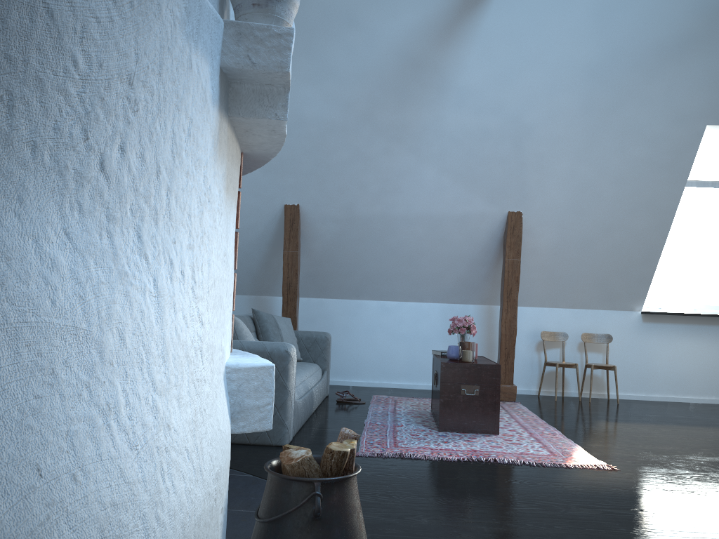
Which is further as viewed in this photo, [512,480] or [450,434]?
[450,434]

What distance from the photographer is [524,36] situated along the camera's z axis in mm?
5126

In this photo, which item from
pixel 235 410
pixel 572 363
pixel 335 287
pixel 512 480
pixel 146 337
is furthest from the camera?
pixel 335 287

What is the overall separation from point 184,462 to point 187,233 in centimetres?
53

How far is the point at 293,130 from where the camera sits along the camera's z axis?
5.78 metres

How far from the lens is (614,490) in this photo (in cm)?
306

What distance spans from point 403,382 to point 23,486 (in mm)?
6183

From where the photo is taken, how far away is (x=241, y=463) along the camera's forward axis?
328 centimetres

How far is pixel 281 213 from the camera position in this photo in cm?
632

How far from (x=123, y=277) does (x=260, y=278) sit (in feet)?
18.7

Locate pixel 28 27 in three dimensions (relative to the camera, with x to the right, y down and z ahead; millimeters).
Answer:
(-556, -406, 1046)

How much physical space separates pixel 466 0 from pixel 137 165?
4395 mm

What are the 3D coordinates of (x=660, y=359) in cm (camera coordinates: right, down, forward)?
(324, 97, 671)

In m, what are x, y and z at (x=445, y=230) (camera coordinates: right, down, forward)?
(0.87, -0.39, 6.31)

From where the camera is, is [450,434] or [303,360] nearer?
[450,434]

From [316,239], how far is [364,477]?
367 cm

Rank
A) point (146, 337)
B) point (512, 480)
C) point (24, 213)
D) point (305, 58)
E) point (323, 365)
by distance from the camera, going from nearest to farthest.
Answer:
point (24, 213) < point (146, 337) < point (512, 480) < point (305, 58) < point (323, 365)

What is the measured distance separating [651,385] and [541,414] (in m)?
2.03

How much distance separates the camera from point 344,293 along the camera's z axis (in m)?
6.89

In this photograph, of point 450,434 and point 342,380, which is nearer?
point 450,434

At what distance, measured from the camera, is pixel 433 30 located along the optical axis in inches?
203

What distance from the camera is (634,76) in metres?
5.26

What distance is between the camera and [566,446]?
13.3 ft
